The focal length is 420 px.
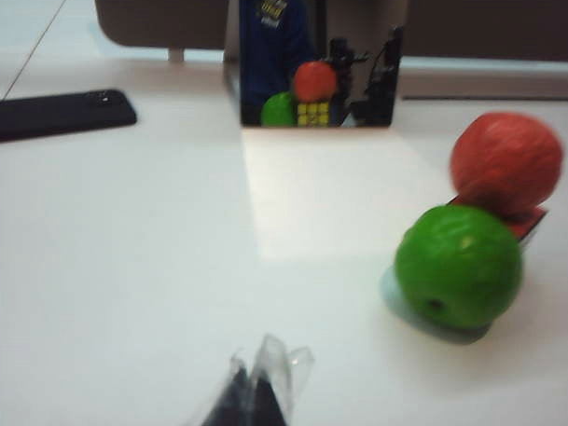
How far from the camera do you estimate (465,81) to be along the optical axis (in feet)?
2.330

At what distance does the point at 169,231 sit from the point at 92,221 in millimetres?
63

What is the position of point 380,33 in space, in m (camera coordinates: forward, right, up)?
(0.500, 0.114, 0.211)

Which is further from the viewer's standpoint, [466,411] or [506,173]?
[506,173]

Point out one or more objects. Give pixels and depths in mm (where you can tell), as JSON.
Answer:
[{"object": "apple", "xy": [459, 265], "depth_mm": 254}, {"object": "mirror", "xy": [317, 58]}, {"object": "orange-red fruit", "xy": [505, 162], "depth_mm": 273}]

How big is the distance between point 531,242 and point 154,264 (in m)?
0.330

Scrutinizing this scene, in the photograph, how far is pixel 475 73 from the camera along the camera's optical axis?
2.463 ft

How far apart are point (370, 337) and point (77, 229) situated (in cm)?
24.1

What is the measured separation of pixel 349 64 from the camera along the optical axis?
506mm

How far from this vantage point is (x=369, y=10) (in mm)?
488

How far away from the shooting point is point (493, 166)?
277 millimetres

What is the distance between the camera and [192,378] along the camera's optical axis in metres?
0.251

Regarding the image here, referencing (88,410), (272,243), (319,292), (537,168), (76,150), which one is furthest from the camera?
(76,150)

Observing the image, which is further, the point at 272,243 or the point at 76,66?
the point at 76,66

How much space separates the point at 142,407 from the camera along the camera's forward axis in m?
0.236

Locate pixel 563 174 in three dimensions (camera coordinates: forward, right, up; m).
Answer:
(0.492, 0.327, 0.045)

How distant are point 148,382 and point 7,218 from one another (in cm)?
19.7

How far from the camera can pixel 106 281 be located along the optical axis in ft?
0.995
